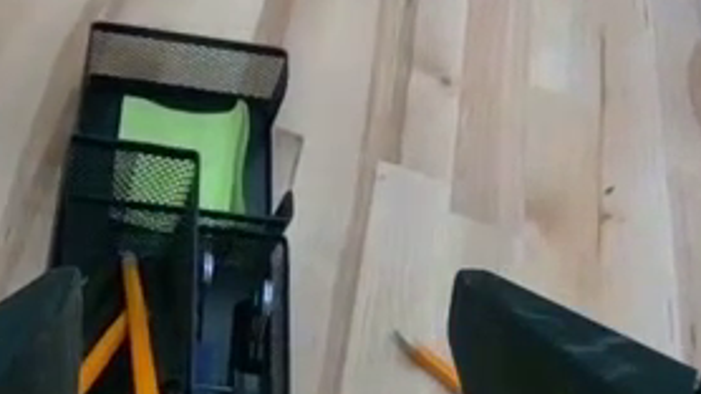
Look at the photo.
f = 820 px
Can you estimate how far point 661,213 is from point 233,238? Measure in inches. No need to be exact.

11

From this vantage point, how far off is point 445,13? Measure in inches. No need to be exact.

22

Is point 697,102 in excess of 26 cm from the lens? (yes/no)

Yes.

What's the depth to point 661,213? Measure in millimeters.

517

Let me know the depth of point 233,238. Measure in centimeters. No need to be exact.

37

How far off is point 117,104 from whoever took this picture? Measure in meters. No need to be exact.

0.42

